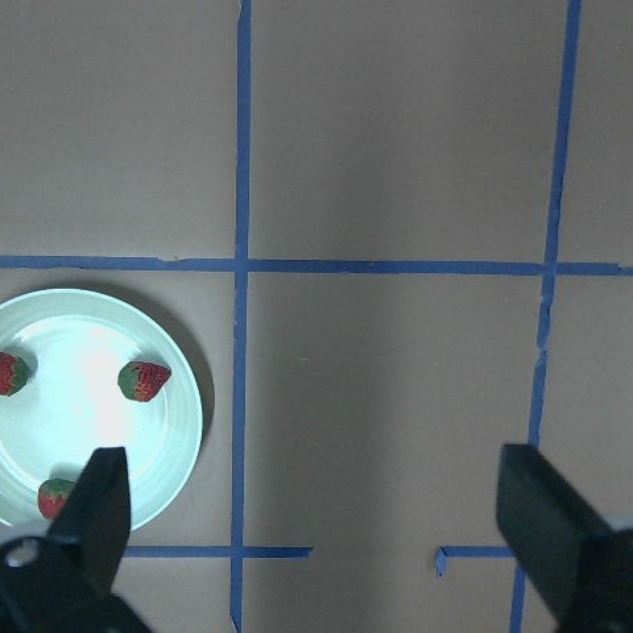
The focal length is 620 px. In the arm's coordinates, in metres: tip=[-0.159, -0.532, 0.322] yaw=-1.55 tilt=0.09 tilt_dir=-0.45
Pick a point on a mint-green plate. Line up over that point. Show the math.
Mint-green plate: pixel (7, 442)
Where the gripper would land: (275, 312)
Offset right in the image ≈ -0.212 m
Offset up in the image ≈ -0.100 m
Image right, in the arm's axes = (cos(yaw), sin(yaw)) = (cos(-1.55), sin(-1.55)) = (0.021, -1.000)
Image up, in the arm's axes = (-sin(yaw), cos(yaw)) = (1.000, 0.021)
Move = offset right · image right + offset up · image up = -0.212 · (0.021, -1.000) + (-0.100) · (1.000, 0.021) = (-0.104, 0.210) m
Target = tip + move = (-0.159, -0.532) + (-0.104, 0.210) = (-0.263, -0.322) m
Distance to move = √((-0.104)² + 0.210²) = 0.234 m
Lined up before moving (within 0.02 m)? 0.234 ≥ 0.02, so no
